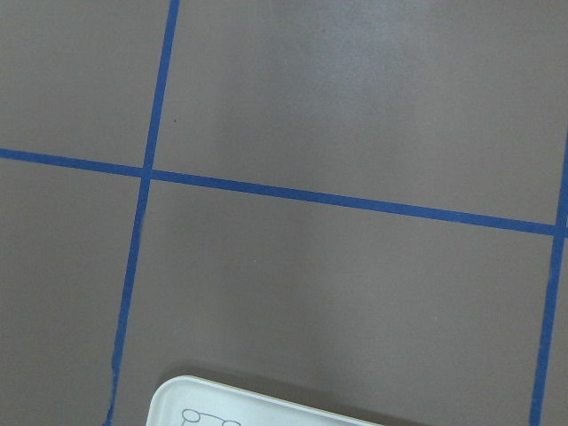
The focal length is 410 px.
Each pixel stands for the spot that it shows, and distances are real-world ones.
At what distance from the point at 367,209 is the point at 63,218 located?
30.9 centimetres

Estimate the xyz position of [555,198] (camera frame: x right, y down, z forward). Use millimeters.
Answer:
(254, -12, 382)

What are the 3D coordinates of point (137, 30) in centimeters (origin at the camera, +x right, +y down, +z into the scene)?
(-15.1, -18.6, 42.1)

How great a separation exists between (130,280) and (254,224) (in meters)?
0.139

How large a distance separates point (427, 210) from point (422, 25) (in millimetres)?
180

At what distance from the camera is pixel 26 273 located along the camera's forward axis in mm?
423

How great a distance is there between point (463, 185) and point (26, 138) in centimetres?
44.5

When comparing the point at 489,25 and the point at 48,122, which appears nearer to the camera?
the point at 489,25

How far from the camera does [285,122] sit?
40.6 cm

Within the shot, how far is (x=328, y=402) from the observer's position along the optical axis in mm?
394

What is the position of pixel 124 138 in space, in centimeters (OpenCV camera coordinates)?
(-16.3, -7.5, 41.8)

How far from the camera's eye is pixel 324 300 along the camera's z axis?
0.397 metres

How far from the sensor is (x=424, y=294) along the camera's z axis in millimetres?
390

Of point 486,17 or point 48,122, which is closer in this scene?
point 486,17

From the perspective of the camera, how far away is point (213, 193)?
16.12 inches

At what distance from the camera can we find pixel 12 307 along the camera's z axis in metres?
0.423

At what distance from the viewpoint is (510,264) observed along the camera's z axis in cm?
38.4

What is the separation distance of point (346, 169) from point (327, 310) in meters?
0.138

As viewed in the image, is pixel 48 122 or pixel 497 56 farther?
pixel 48 122

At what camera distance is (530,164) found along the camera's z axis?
38.5cm

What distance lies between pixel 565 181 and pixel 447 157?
0.361 ft
